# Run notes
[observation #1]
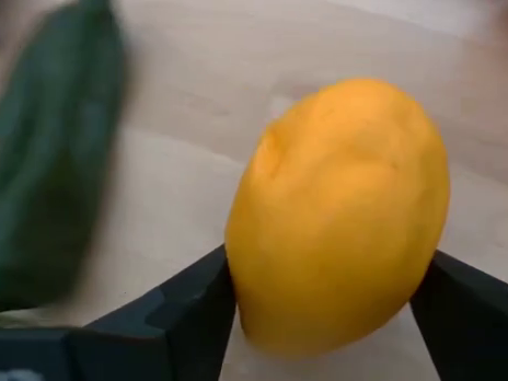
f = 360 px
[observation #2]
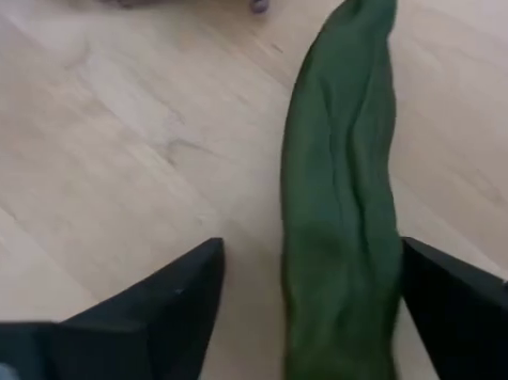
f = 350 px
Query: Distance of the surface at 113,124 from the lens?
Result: 0.120 m.
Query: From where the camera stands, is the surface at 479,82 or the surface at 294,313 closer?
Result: The surface at 294,313.
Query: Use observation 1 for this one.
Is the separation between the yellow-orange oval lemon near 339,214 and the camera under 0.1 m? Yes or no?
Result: Yes.
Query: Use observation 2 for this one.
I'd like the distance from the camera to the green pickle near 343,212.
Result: 0.096 m.
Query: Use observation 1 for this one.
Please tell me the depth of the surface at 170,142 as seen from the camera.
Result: 0.147 m.
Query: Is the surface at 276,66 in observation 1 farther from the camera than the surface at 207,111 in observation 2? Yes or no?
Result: Yes.
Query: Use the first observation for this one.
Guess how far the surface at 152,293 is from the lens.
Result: 0.072 m.
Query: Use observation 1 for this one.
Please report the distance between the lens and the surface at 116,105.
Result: 0.144 m.
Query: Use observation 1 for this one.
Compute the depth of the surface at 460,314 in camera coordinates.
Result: 0.071 m.
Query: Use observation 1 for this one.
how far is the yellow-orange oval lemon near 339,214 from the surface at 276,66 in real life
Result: 0.104 m.
